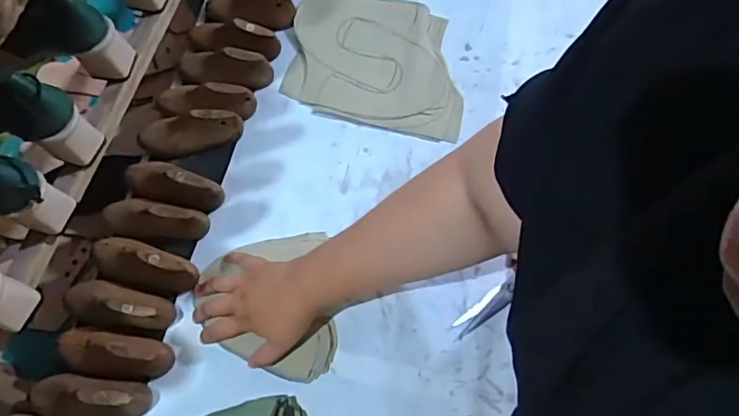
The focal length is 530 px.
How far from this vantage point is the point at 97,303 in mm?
607

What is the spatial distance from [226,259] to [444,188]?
319mm

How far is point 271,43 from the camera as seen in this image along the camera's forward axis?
29.68 inches

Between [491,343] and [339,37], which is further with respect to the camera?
[339,37]

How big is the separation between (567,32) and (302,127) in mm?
421

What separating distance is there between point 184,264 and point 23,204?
0.593 ft

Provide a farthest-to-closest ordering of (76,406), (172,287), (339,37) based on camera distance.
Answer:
(339,37) → (172,287) → (76,406)

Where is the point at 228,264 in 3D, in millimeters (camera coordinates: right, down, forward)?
(-175, 70, 653)

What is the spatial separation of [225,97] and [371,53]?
0.22 metres

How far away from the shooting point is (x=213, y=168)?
716 millimetres

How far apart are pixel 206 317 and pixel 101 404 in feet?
0.45

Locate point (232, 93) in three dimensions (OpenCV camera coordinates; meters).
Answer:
(-0.185, -0.155, 0.714)

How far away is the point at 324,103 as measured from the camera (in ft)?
2.47

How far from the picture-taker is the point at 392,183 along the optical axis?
70.6cm

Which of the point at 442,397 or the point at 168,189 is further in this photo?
the point at 168,189

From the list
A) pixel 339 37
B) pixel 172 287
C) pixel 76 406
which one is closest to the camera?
pixel 76 406

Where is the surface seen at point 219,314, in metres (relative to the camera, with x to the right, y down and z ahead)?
(-0.172, 0.123, 0.606)

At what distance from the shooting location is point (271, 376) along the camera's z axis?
0.61 m

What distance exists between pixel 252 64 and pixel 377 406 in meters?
0.48

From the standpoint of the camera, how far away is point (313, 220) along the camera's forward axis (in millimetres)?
695

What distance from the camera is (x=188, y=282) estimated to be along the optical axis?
2.113 ft

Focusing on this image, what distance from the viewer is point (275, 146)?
29.03 inches

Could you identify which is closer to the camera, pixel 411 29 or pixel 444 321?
pixel 444 321
